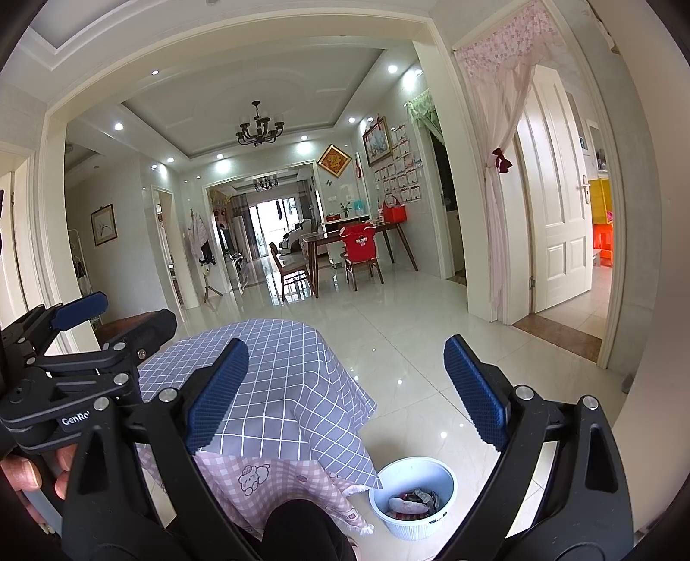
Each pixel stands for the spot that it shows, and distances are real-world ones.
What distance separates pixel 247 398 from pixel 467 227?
1.72 m

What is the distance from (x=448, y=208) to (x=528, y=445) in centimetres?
306.5

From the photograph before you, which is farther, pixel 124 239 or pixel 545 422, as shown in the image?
pixel 124 239

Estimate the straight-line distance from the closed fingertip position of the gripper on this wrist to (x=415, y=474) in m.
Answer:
0.78

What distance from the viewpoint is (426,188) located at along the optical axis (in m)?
2.73

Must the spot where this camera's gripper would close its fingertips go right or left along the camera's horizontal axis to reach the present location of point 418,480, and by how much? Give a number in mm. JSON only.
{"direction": "right", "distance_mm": 222}

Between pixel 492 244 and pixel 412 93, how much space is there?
6.450 feet

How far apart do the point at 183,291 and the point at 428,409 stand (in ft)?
13.42

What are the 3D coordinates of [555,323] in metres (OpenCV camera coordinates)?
(1.506, 0.356, 1.448)

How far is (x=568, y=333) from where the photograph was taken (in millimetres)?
1284

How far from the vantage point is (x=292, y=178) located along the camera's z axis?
16.717 feet

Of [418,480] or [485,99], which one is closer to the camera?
[418,480]

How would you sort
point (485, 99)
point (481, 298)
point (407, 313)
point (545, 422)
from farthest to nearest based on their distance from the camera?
point (407, 313) > point (481, 298) > point (485, 99) > point (545, 422)

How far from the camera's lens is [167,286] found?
3.04 m

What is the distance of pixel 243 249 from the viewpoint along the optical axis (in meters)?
5.18

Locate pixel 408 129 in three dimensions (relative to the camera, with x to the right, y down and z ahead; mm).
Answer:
(716, -1666, 2668)

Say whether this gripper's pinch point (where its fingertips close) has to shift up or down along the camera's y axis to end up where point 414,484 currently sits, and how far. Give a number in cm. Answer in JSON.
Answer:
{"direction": "down", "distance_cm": 62.1}

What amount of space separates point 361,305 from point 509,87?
8.063ft

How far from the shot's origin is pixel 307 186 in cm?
521.7

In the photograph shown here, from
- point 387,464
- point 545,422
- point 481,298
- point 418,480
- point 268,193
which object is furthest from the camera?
point 268,193

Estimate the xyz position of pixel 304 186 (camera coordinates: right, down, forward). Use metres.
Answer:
(-0.855, -1.803, 5.211)

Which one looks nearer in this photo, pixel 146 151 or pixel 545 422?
pixel 545 422

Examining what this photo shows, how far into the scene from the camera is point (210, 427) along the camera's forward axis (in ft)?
0.22

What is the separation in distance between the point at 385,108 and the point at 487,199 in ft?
7.64

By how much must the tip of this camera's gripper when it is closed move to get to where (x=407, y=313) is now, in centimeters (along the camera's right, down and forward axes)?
(56.8, 32.9, 226.9)

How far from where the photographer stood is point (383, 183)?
3719mm

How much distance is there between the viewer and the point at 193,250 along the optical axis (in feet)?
13.17
